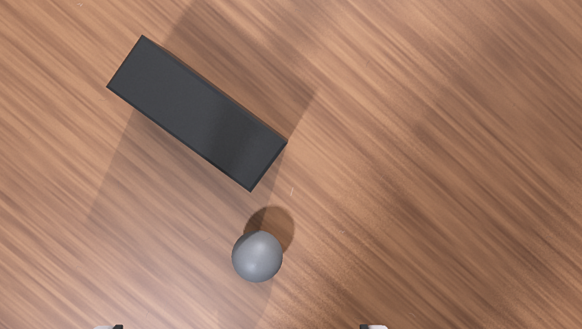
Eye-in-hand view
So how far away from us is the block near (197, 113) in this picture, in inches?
7
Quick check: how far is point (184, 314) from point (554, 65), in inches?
9
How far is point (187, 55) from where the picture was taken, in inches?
8
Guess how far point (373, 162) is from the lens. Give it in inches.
8
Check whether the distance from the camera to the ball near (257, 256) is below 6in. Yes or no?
No
